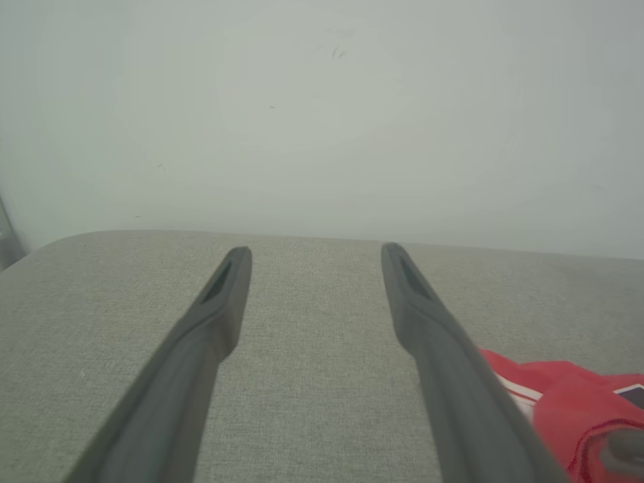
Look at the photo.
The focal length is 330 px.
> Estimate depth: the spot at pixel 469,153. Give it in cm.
60.3 centimeters.
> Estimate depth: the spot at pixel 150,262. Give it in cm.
40.9 centimeters.
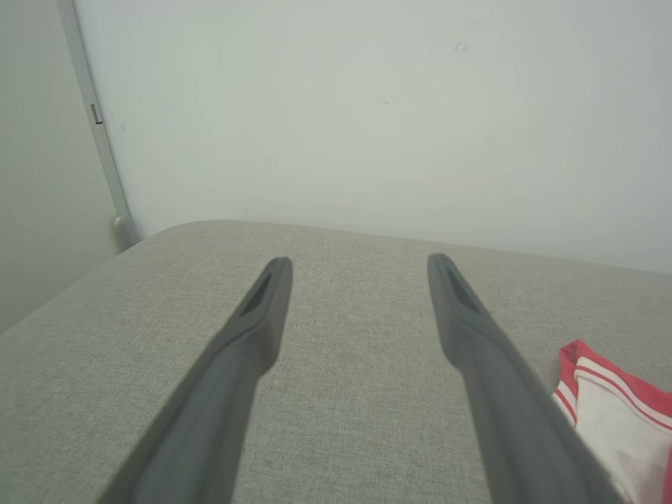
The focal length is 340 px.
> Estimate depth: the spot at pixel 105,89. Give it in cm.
68.9 centimeters.
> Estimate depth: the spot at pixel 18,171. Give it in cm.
59.6 centimeters.
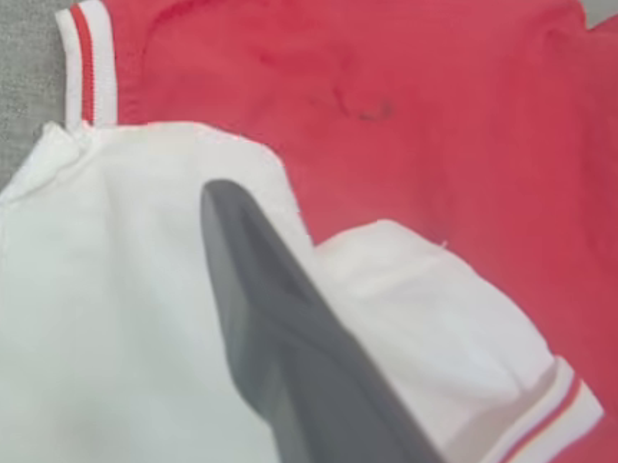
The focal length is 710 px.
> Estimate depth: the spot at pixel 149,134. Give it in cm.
18.6 centimeters.
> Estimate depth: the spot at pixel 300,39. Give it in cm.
23.1 centimeters.
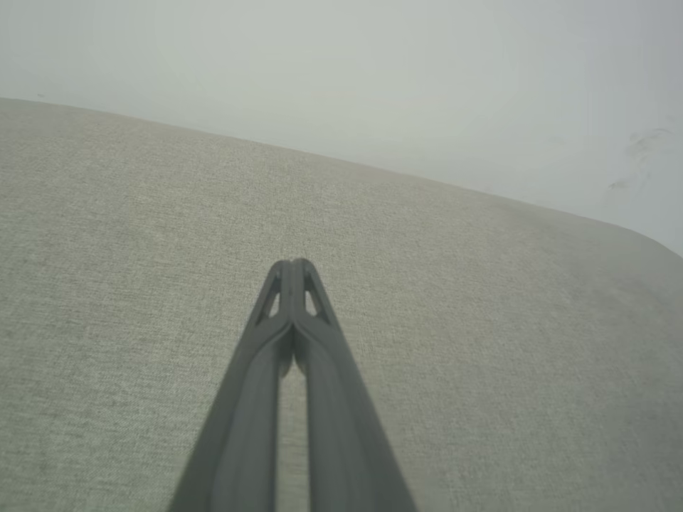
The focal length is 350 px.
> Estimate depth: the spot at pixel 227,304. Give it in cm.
21.6 centimeters.
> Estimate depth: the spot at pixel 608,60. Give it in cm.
60.1 centimeters.
